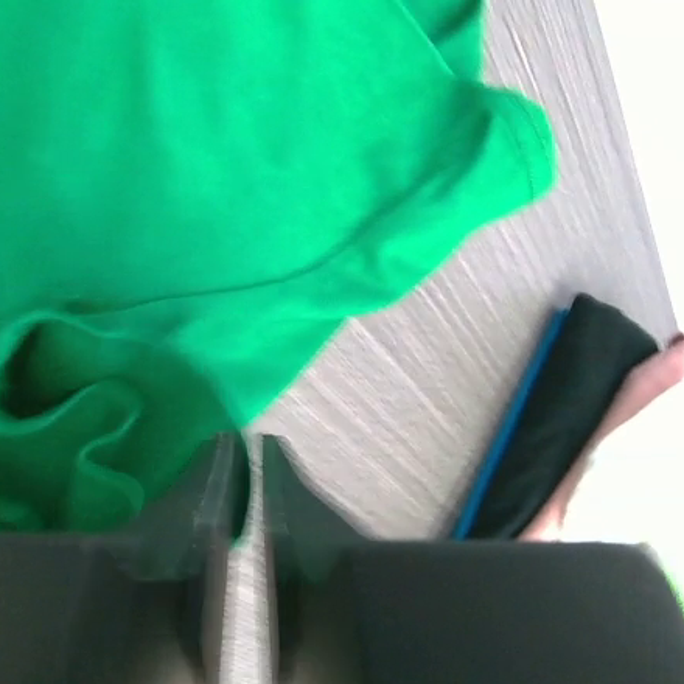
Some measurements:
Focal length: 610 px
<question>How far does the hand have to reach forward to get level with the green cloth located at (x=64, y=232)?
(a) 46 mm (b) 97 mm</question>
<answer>a</answer>
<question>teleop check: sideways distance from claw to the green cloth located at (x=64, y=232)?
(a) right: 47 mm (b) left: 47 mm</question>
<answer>b</answer>
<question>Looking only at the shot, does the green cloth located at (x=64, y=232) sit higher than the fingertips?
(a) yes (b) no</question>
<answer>a</answer>
